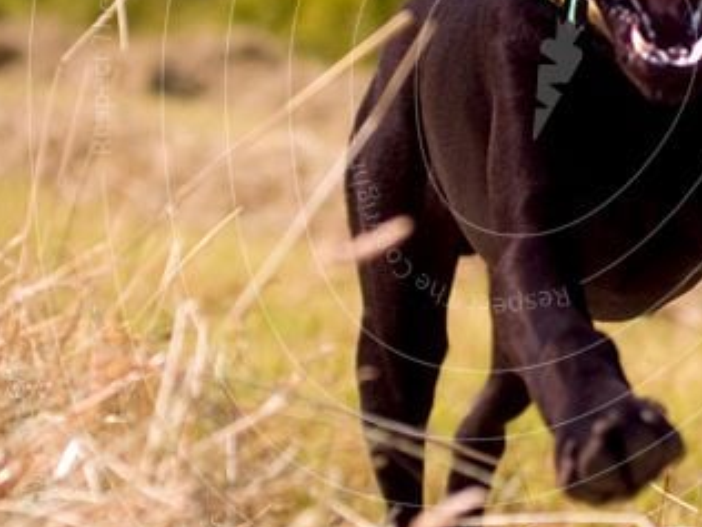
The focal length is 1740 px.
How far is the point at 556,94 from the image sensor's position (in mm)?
2949

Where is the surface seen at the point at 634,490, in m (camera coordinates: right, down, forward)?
(0.40, 0.32, 2.46)

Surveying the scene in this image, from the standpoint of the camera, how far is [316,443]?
15.0ft

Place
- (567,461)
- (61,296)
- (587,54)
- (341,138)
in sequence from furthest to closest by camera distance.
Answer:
(341,138) > (61,296) > (587,54) > (567,461)

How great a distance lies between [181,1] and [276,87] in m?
2.36

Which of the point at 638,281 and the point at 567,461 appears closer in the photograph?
the point at 567,461

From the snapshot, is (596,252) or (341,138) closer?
(596,252)

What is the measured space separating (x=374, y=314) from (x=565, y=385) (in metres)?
1.15

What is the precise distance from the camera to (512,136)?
2.96 m

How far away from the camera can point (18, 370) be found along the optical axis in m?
3.24

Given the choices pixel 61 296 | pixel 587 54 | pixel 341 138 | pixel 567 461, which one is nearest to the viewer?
pixel 567 461

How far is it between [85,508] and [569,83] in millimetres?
1069

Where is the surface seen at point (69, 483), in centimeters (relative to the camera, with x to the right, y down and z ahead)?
(-47, 37, 304)

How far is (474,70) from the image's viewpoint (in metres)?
3.23

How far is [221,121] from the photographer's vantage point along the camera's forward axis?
398 inches

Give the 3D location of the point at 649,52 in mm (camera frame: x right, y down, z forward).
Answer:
(489, -345, 2810)

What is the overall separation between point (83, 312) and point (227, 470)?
455mm

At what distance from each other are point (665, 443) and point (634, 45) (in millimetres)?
711

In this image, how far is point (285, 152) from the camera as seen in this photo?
8.62 m

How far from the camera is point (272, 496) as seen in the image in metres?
3.30

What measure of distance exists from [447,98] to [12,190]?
374cm

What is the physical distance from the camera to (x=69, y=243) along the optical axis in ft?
14.0

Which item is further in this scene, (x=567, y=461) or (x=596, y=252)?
(x=596, y=252)
